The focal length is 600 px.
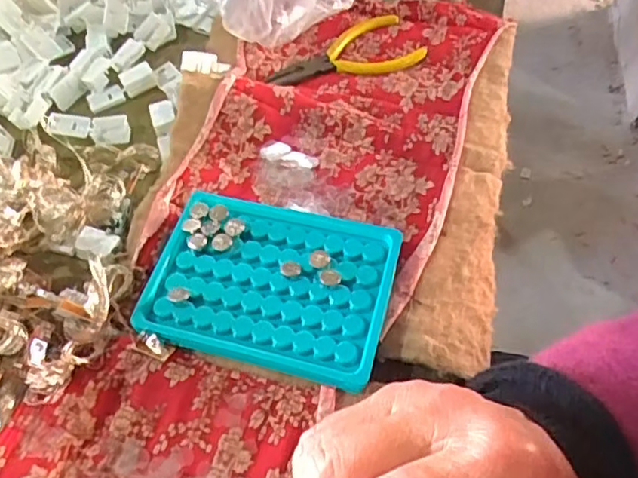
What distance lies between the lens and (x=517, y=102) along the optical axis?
4.493ft

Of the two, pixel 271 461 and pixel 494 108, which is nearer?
pixel 271 461

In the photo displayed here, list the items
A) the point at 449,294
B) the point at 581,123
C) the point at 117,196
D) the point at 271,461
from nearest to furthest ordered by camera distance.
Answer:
the point at 271,461 → the point at 449,294 → the point at 117,196 → the point at 581,123

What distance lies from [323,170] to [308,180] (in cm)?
1.3

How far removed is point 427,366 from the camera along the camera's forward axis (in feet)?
1.06

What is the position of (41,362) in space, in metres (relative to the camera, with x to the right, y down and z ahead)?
(-0.142, 0.063, 0.308)

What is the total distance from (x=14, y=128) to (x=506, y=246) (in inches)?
38.32

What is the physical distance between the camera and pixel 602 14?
1.55m

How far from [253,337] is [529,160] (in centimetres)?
111.7

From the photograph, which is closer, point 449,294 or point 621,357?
point 621,357

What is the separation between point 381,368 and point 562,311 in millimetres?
911

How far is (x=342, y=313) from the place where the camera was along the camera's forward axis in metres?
0.33

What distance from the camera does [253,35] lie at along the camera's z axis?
1.477 feet

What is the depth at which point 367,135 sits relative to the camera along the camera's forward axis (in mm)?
423

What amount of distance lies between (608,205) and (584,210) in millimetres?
57

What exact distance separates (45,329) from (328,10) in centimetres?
32.1

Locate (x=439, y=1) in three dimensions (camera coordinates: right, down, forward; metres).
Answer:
(0.099, -0.196, 0.496)

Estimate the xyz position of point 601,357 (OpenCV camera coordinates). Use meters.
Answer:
(0.126, 0.053, 0.268)

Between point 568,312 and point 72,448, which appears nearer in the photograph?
point 72,448

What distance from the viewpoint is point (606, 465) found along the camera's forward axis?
0.23m

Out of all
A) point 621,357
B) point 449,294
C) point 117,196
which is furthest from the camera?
point 117,196

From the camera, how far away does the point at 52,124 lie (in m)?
0.44

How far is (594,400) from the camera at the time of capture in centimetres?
24.3
